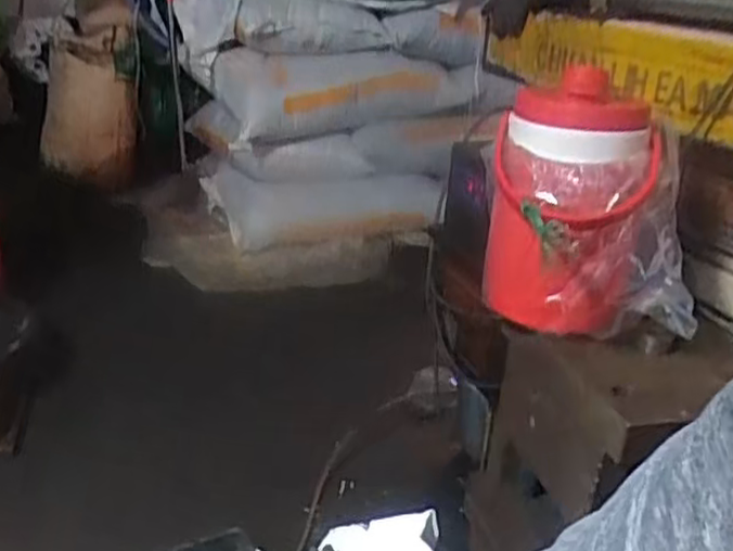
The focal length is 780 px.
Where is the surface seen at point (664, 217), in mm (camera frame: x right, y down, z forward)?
(233, -45, 611)

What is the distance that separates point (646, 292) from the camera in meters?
0.622

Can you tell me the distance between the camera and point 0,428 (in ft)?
5.060

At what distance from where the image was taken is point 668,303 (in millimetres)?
624

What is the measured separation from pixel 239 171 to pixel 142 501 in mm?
1132

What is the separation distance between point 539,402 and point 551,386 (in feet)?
0.059

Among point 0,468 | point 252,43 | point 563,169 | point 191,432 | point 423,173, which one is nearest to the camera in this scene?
point 563,169

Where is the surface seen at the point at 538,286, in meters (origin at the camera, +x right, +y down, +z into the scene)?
(0.139, 0.009, 0.633)

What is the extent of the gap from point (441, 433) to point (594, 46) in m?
0.870

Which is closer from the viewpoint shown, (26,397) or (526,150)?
(526,150)

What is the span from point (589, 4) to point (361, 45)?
164.0 cm

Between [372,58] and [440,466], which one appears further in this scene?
[372,58]

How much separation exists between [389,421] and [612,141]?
100.1cm

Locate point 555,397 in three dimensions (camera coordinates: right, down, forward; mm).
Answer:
(158, 102, 654)

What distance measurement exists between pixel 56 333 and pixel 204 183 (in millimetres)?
1103

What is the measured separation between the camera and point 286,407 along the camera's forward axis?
71.95 inches

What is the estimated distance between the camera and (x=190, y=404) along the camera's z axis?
170.6 cm

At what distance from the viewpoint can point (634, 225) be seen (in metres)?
0.602

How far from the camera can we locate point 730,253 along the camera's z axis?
677 millimetres

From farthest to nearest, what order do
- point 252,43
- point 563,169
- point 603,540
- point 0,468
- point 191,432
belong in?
point 252,43
point 191,432
point 0,468
point 563,169
point 603,540

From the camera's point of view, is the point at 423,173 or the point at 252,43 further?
the point at 423,173

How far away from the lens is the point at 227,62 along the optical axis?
8.520 ft

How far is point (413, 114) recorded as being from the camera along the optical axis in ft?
8.883
